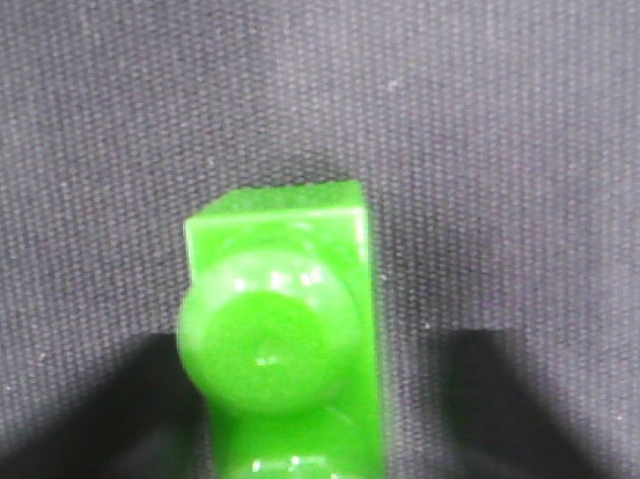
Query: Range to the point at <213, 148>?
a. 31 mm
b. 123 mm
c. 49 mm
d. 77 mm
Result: b. 123 mm
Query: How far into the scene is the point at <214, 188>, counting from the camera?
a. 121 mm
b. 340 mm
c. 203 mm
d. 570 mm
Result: a. 121 mm
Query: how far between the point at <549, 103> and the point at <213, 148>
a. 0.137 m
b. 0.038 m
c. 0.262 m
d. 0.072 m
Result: d. 0.072 m
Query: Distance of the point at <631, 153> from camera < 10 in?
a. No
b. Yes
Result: b. Yes
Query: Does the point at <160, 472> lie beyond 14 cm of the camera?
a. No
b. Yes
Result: a. No
